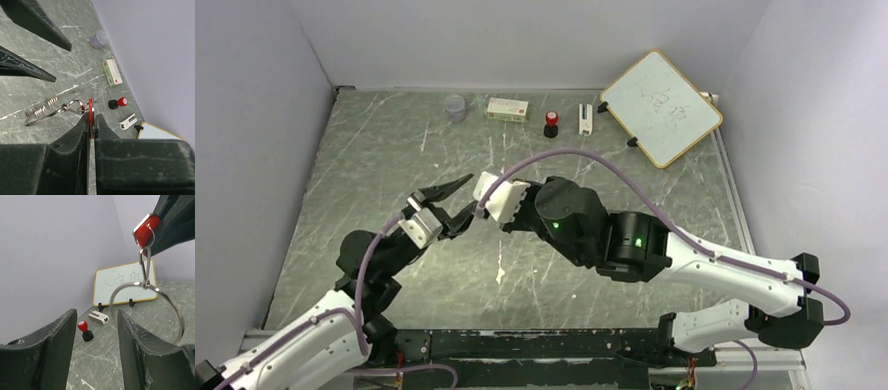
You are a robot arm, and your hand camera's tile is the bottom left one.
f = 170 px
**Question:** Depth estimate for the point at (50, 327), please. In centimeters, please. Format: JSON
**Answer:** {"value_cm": 9.9}

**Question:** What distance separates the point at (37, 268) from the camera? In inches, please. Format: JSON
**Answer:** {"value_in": 26.4}

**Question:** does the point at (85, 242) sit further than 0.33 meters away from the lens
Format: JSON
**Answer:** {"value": true}

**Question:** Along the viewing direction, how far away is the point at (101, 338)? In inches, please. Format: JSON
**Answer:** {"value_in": 23.7}

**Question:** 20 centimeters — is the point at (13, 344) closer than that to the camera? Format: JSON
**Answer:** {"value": true}

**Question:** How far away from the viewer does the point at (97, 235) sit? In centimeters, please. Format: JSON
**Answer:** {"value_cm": 83.1}

